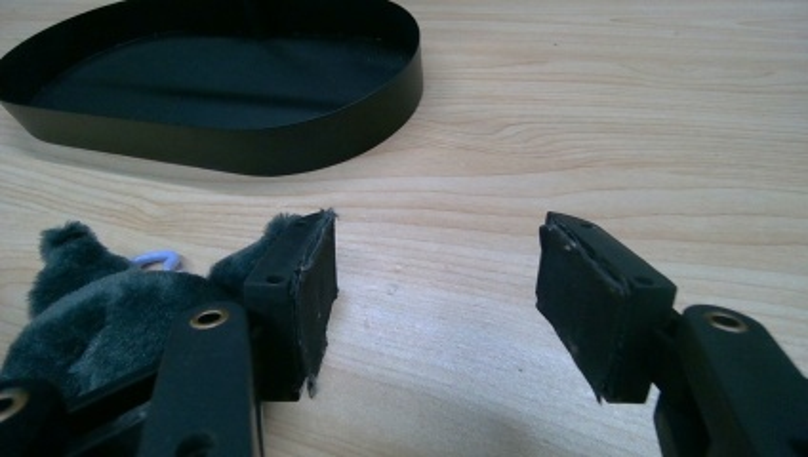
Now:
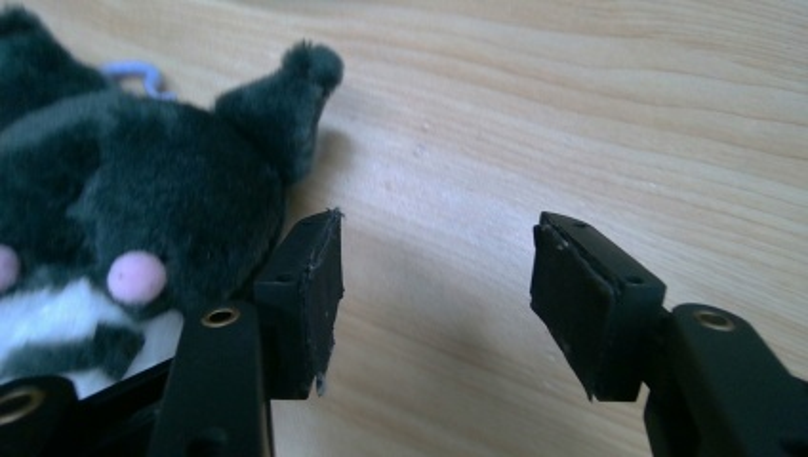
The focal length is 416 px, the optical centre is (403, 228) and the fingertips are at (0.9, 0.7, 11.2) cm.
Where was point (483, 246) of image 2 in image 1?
[458, 371]
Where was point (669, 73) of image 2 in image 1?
[612, 190]
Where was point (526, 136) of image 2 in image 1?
[489, 262]
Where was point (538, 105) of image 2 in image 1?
[497, 235]
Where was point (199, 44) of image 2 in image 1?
[212, 231]
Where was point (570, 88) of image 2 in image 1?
[524, 217]
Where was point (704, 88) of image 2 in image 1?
[647, 198]
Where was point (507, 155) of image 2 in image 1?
[473, 282]
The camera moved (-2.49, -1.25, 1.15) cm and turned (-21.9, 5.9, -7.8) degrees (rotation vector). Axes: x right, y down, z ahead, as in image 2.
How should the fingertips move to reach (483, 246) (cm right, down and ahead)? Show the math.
Same point in image 1: (458, 371)
Lens distortion: small
Without the rotation = (458, 371) rotated by (21.9, -5.9, 7.8) degrees = (405, 210)
Shift in x = 405 − 483 = -78 px
Pixels from centre = 405 − 403 = 2 px
Depth = (focal length × move right − pixels from centre × move ahead) ÷ shift = (416 × (-2.49) − 2 × 1.15) ÷ (-78) = (-1035.84 − 2.3) ÷ (-78) = -1038.14 ÷ (-78) = 13.3 cm
Right of the camera = (x − centre x) × depth ÷ focal length = (483 − 403) × 13.3 ÷ 416 = 2.6 cm
Down from the camera = (y − centre y) × depth ÷ focal length = (246 − 228) × 13.3 ÷ 416 = 0.6 cm
From the fingertips = (right, down, depth) − fingertips = (2.6, 0.6, 13.3) − (0.9, 0.7, 11.2) = (1.7, -0.1, 2.1) cm
If I closed now, would that point be between the fingertips? no
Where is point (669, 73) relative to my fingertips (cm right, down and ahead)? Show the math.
Same point in image 1: (612, 190)
Lens distortion: small
Without the rotation = (612, 190) rotated by (21.9, -5.9, 7.8) degrees = (593, 51)
Shift in x = 593 − 669 = -76 px
Pixels from centre = 593 − 403 = 190 px
Depth = (focal length × move right − pixels from centre × move ahead) ÷ shift = (416 × (-2.49) − 190 × 1.15) ÷ (-76) = (-1035.84 − 218.5) ÷ (-76) = -1254.34 ÷ (-76) = 16.5 cm
Right of the camera ≈ 10.7 cm
Down from the camera ≈ -6.3 cm
From the fingertips = (right, down, depth) − fingertips = (10.7, -6.3, 16.5) − (0.9, 0.7, 11.2) = (9.8, -7.0, 5.3) cm
If I closed now, would that point be between the fingertips? no
